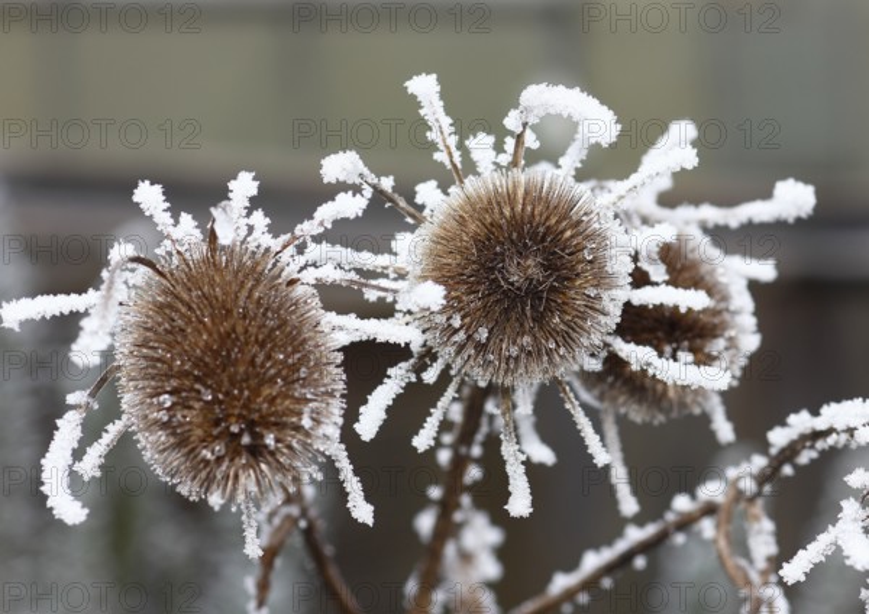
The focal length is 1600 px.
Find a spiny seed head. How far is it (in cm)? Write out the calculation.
Location: (228, 372)
Opposite edges: (190, 248), (265, 497)
Size in the image = √((265 - 190)² + (497 - 248)²) = 260 px
Actual size ≈ 4.8 cm
Depth = focal length · actual size / size in the image = 1600 · 4.8 / 260 = 29.5 cm
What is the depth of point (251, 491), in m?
0.299
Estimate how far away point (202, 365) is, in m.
0.291
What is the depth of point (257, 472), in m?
0.296
